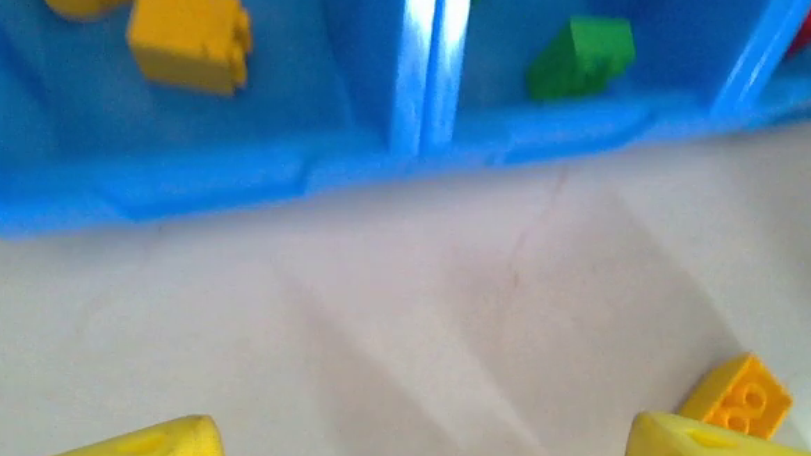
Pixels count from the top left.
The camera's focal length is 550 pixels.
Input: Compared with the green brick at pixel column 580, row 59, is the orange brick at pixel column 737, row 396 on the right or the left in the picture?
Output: Right.
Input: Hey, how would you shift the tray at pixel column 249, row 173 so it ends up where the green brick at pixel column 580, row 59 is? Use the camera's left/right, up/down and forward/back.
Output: 13.4 centimeters right; 5.8 centimeters up; 5.2 centimeters forward.
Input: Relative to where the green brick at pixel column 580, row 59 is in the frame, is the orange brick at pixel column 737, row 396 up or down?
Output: Down.
